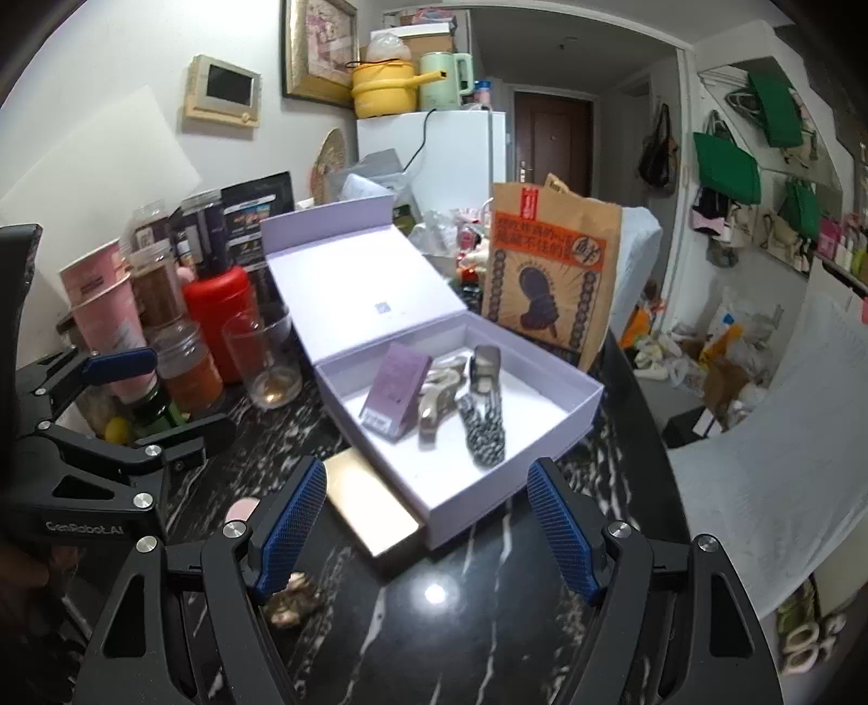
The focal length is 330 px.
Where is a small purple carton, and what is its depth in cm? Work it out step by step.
Position in the image: (390, 410)
Edge pixels: (381, 434), (415, 350)
Span in the image = √((415 − 381)² + (434 − 350)²) = 91 px
Real span ≈ 9.2 cm
Distance = focal length × real span / span in the image = 330 × 9.2 / 91 = 33.4 cm
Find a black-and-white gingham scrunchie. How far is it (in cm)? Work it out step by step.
Position in the image: (486, 439)
Edge pixels: (465, 433), (502, 425)
Span in the image = √((502 − 465)² + (433 − 425)²) = 38 px
Real span ≈ 3.6 cm
Distance = focal length × real span / span in the image = 330 × 3.6 / 38 = 31.3 cm
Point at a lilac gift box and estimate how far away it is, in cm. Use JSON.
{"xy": [357, 289], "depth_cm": 42.8}
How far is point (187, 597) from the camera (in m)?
0.179
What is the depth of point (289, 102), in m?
0.651
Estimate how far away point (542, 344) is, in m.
0.400
